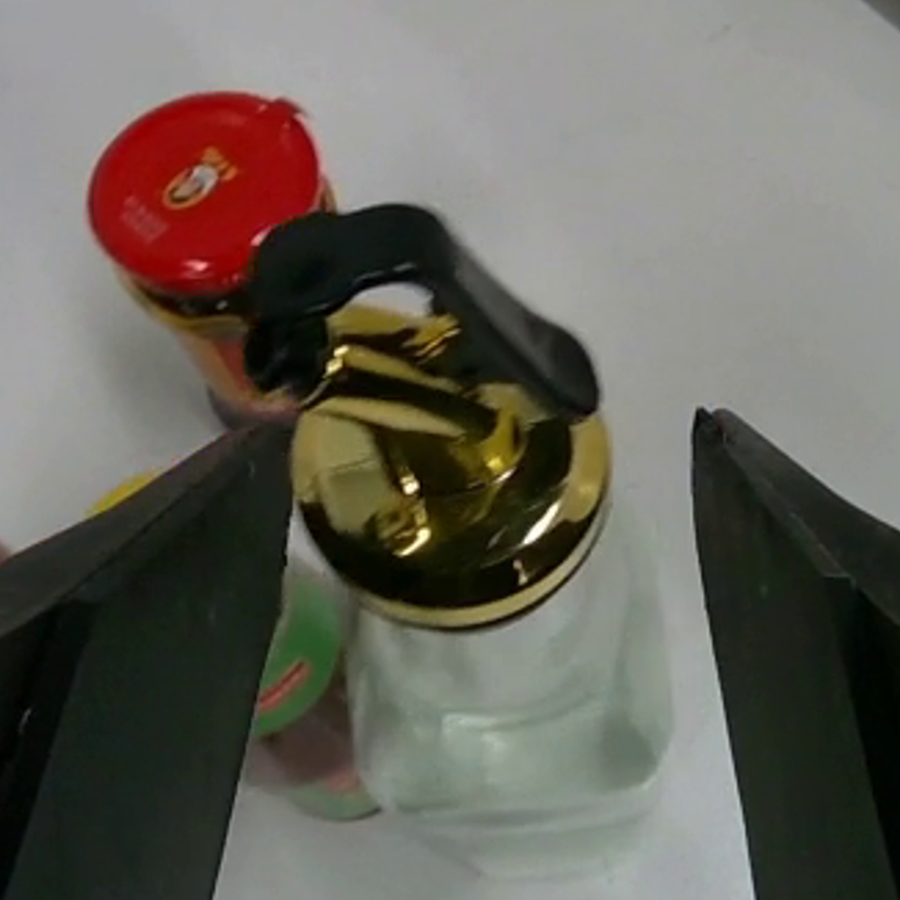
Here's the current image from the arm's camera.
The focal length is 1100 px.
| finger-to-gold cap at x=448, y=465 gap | 45 mm. |
